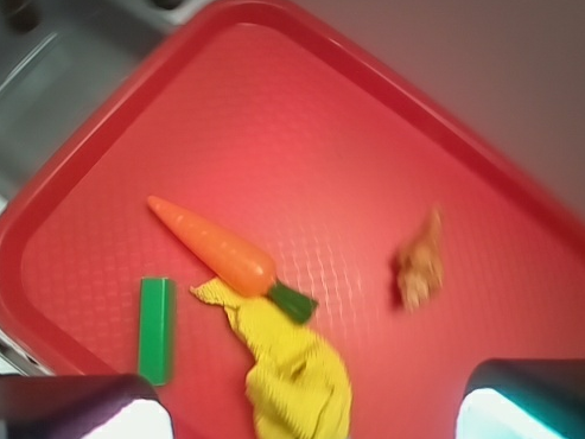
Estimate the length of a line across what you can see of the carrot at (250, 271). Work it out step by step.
Real span ~ 12.5 cm
Edges: (154, 214), (313, 309)
Span in pixels = sqrt((313 - 154)**2 + (309 - 214)**2) = 185 px
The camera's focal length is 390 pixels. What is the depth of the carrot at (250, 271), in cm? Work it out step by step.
Depth = focal length * real span / span in pixels = 390 * 12.5 / 185 = 26.4 cm
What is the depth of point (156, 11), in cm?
29.9
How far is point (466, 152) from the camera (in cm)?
31.4
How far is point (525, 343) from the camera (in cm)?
30.0
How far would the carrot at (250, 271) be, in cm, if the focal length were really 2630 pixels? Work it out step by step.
Depth = focal length * real span / span in pixels = 2630 * 12.5 / 185 = 177.7 cm
